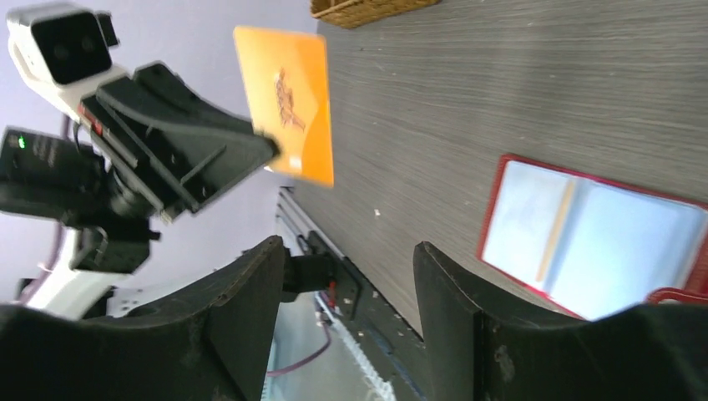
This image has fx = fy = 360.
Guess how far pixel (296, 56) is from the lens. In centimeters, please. 17.4 centimeters
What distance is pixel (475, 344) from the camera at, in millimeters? 71 millimeters
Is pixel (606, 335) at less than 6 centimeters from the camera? Yes
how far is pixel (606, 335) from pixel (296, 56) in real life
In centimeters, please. 16.9 centimeters
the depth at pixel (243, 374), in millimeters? 92 millimeters
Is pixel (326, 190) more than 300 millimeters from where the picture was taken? Yes
